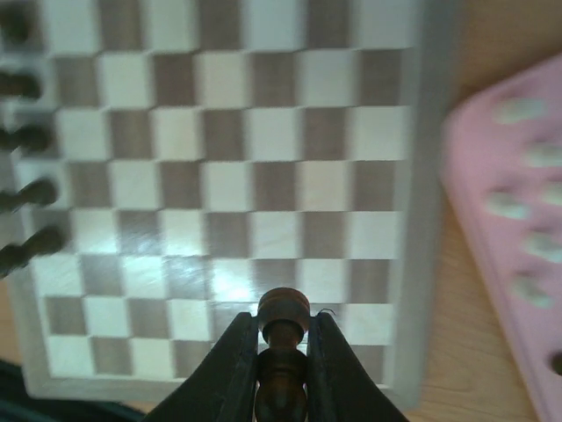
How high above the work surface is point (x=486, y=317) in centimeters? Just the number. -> 0.0
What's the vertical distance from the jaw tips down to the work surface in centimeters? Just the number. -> 12.9
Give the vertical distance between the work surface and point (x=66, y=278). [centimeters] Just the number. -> 0.0
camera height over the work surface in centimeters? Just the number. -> 21.2
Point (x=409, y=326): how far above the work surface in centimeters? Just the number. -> 1.7
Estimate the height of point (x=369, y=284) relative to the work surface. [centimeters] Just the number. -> 1.5
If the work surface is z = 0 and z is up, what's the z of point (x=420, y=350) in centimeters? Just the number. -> 1.8
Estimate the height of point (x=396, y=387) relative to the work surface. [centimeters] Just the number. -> 1.9
